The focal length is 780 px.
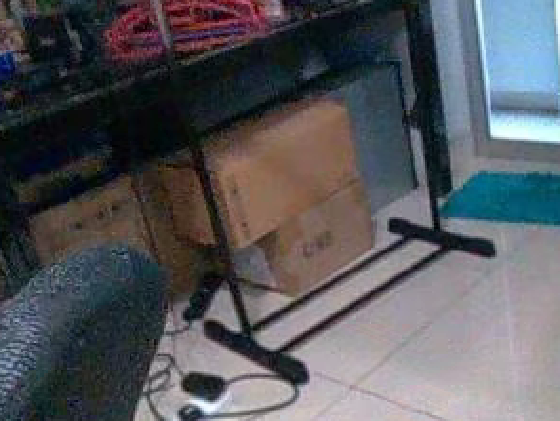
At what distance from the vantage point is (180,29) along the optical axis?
155.8 cm

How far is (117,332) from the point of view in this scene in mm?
81

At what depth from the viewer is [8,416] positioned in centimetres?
6.7

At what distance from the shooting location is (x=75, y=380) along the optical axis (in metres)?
0.074
